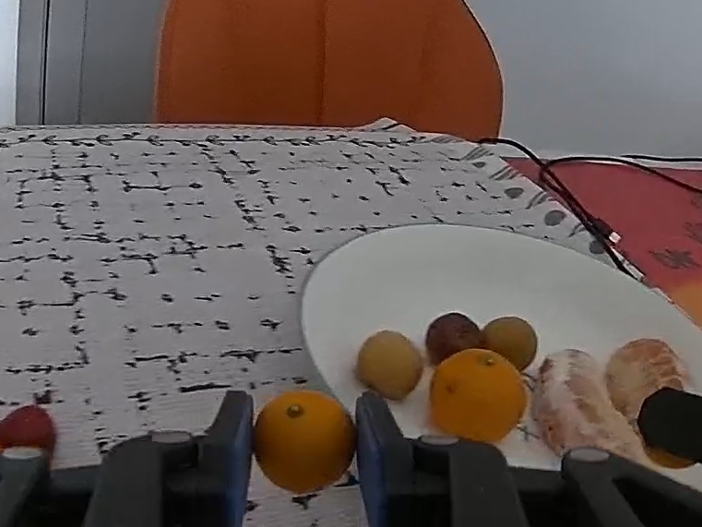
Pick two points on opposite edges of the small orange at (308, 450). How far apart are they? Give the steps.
Real size ≈ 2.0 cm
Edges: (283, 393), (324, 484)
Size in pixels = √((324 − 283)² + (484 − 393)²) = 100 px
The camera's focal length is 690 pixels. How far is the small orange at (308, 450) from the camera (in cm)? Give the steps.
Depth = focal length × real size ÷ size in pixels = 690 × 2.0 ÷ 100 = 13.8 cm
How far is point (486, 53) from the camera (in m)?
0.87
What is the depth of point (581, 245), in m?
0.44
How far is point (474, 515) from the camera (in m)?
0.08
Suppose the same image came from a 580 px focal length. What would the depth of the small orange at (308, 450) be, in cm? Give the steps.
Depth = focal length × real size ÷ size in pixels = 580 × 2.0 ÷ 100 = 11.6 cm
